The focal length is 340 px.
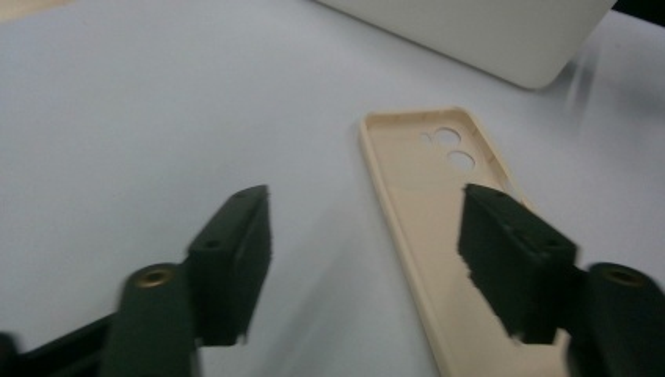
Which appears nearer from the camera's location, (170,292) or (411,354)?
(170,292)

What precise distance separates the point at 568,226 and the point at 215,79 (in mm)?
247

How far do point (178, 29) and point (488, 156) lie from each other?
258 mm

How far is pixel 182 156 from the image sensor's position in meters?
0.20

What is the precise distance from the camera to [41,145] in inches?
7.52

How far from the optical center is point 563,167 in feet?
0.74

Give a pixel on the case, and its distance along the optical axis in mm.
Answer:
[438, 204], 195 mm

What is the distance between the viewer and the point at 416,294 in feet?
0.53

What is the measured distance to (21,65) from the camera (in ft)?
0.75

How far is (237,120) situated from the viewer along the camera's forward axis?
22.0 centimetres

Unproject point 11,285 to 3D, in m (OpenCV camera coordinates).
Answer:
(-0.138, 0.041, 0.146)

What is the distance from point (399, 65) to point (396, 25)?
0.134ft

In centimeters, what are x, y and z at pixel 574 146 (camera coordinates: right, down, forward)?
(17.2, -3.0, 24.1)

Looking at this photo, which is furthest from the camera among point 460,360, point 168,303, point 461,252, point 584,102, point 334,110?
point 584,102

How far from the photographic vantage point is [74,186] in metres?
0.18

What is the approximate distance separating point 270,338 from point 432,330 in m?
0.07

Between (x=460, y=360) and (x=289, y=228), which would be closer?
(x=460, y=360)

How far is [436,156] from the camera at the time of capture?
0.22m
